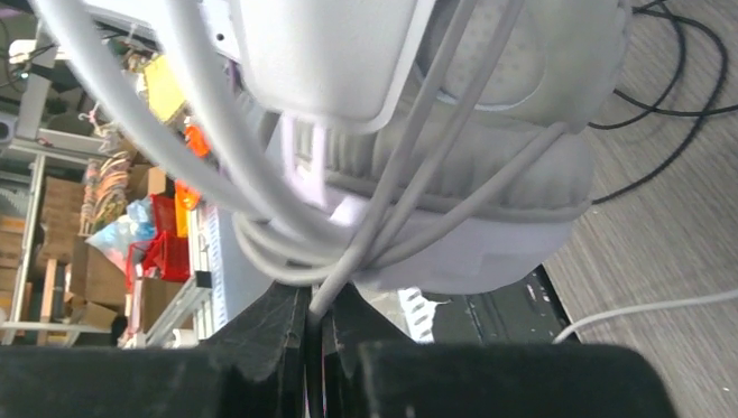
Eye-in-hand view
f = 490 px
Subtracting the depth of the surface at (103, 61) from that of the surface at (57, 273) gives 301.2 cm.
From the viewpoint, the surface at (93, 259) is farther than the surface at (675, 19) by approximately 266.0 cm.
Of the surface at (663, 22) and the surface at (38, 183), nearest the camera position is the surface at (663, 22).
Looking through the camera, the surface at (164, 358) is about 3.3 cm away.
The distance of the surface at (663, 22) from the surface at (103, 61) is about 34.2 cm.
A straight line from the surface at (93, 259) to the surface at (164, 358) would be 343.9 cm long.
